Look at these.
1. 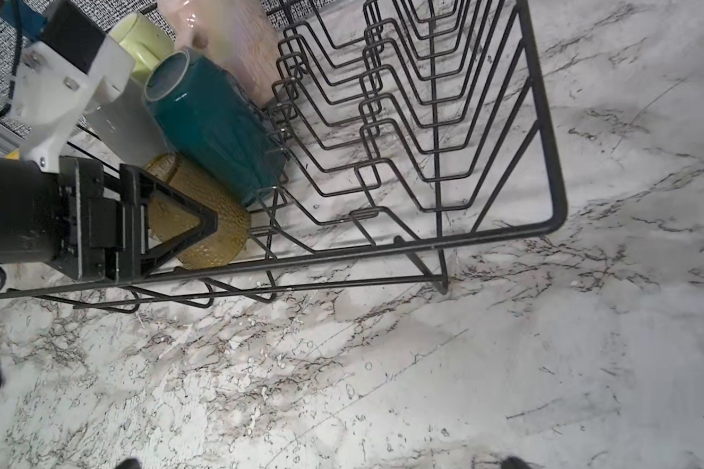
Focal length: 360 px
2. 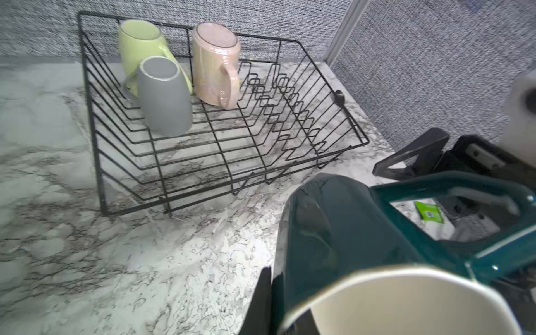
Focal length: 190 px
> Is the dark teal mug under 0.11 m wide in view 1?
yep
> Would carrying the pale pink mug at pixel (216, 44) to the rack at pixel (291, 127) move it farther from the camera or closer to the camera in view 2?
farther
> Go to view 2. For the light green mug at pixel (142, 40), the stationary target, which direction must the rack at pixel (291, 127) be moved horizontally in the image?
left
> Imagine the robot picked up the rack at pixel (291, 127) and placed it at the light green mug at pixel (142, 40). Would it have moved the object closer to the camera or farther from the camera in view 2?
closer
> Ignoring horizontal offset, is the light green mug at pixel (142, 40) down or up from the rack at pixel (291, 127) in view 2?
up
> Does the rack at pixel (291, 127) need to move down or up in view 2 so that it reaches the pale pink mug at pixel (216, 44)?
up
